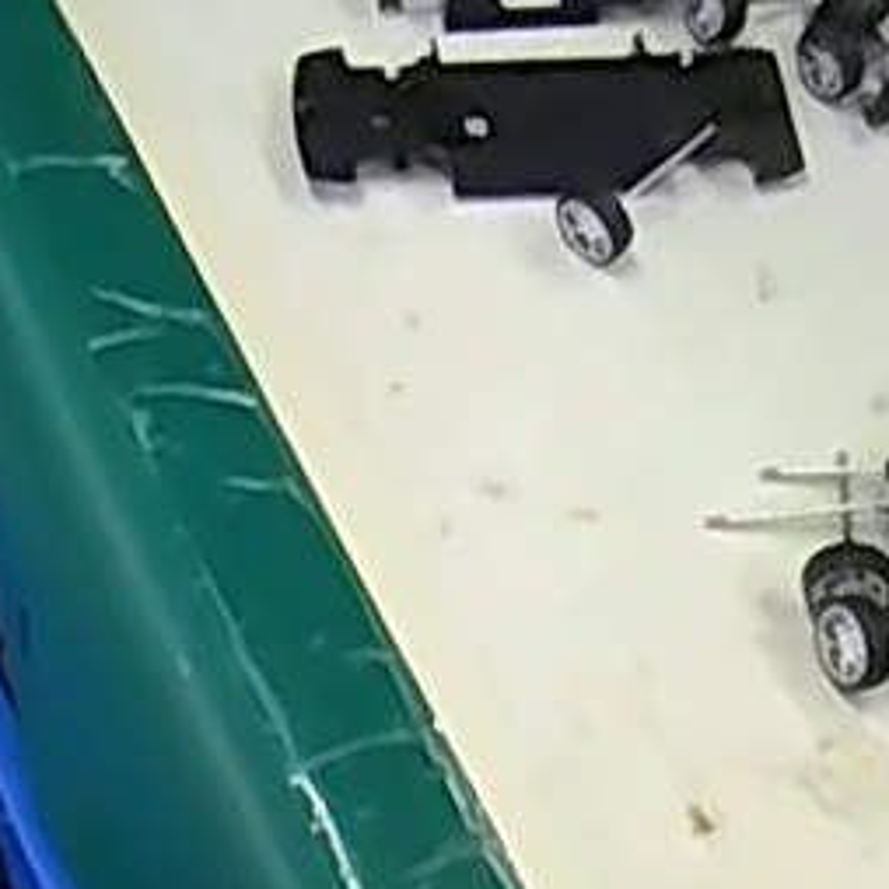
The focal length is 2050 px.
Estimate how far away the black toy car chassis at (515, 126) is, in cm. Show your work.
Edges: (292, 126), (796, 126)
Actual size ≈ 12.7 cm
Size in pixels = 796 - 292 = 504 px
Depth = focal length · actual size / size in pixels = 2050 · 12.7 / 504 = 51.7 cm
